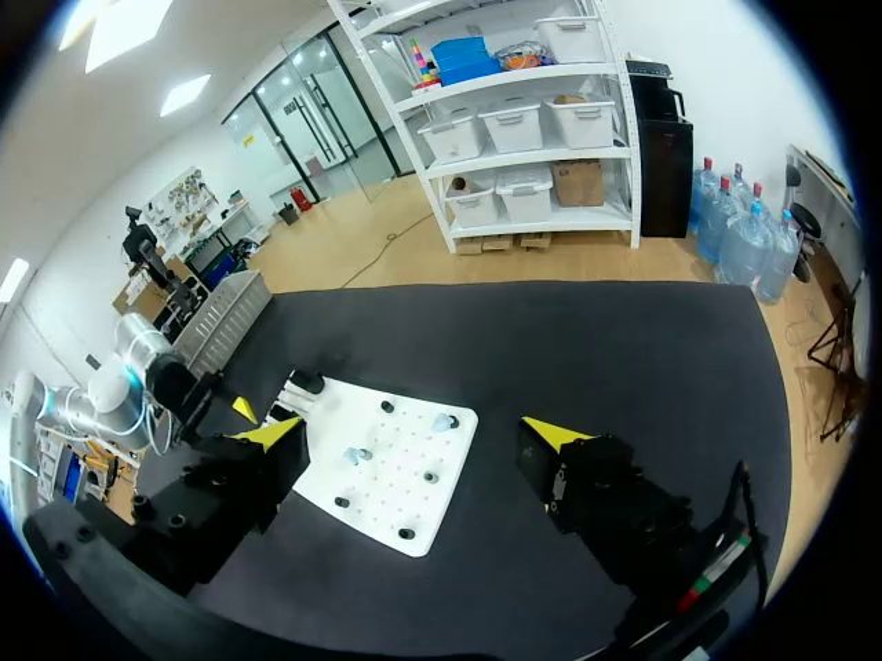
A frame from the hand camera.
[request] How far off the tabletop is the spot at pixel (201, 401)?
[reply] 10.0 centimeters
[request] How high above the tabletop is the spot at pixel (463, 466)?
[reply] 0.0 centimeters
